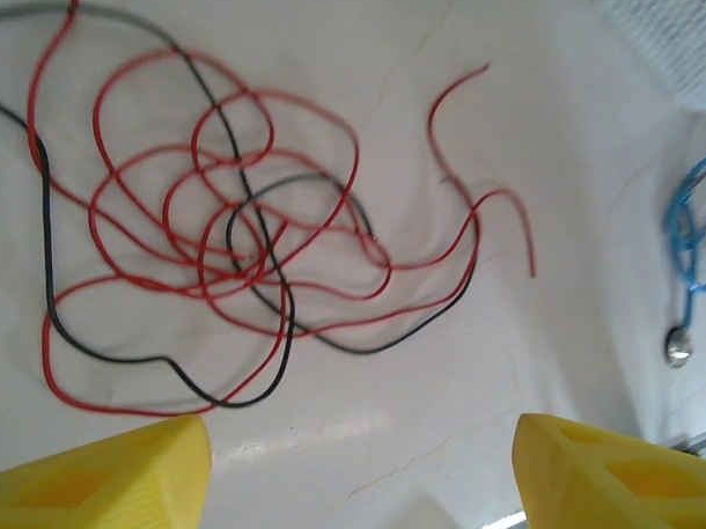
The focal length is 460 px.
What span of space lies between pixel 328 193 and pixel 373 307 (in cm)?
8.6

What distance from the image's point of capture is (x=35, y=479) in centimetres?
6.7

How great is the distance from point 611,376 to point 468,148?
0.912ft

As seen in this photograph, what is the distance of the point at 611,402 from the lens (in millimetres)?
451

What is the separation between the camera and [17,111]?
232mm

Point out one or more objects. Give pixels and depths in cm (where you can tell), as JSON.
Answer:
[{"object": "cables", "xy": [237, 247]}, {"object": "blue stethoscope", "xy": [700, 235], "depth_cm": 51.4}]

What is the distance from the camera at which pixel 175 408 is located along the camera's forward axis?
0.27 meters

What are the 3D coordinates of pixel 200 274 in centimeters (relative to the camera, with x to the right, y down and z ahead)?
(-9.1, 0.6, 27.0)

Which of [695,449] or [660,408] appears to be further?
[695,449]

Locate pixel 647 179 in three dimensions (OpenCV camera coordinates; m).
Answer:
(0.311, -0.089, 0.476)

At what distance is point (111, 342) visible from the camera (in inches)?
9.88

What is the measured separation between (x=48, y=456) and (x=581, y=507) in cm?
26.8

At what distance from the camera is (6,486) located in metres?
0.07

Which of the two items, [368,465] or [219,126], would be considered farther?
[368,465]

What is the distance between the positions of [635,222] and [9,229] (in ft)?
1.72

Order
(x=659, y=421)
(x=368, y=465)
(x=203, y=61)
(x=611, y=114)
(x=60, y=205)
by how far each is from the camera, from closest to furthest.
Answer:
(x=60, y=205) < (x=203, y=61) < (x=368, y=465) < (x=611, y=114) < (x=659, y=421)

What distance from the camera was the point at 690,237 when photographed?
0.49 metres

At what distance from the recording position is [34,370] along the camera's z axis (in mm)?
235
